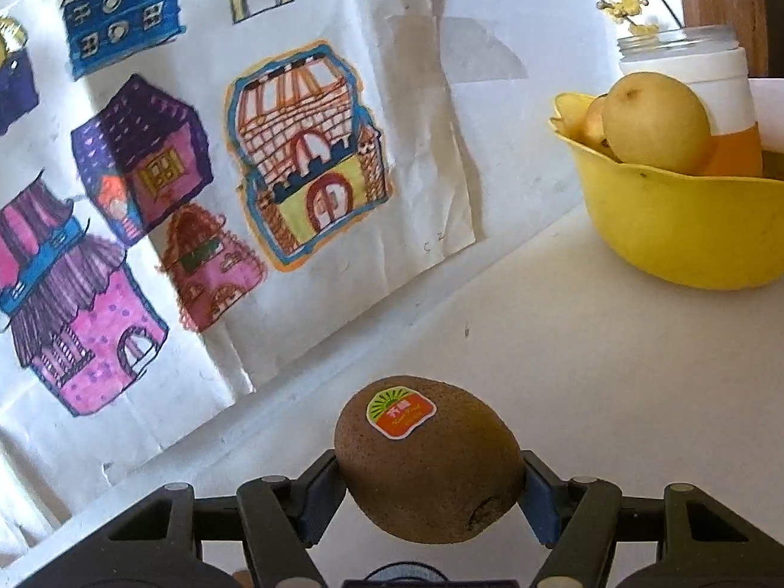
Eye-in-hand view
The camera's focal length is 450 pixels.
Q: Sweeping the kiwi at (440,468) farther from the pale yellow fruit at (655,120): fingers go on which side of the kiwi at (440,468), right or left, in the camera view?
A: right
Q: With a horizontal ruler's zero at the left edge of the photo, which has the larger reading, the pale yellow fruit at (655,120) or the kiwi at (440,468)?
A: the pale yellow fruit
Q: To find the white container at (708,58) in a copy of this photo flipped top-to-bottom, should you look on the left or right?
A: right
